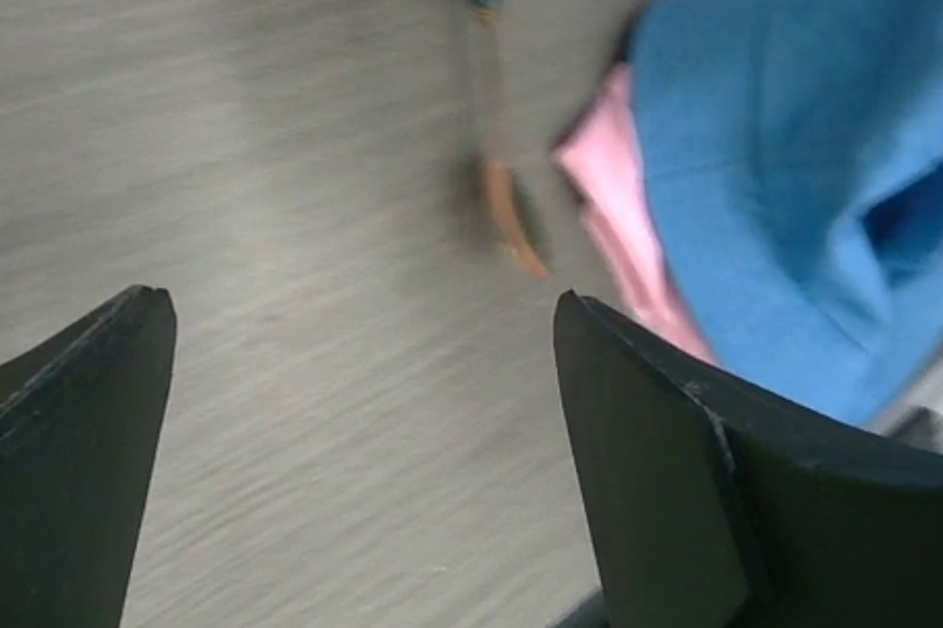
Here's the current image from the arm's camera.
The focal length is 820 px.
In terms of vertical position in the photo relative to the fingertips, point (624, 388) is further down.
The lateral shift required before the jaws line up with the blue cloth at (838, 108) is 181 mm to the right.
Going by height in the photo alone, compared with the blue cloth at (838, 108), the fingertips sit lower.
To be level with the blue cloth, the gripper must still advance 147 mm.
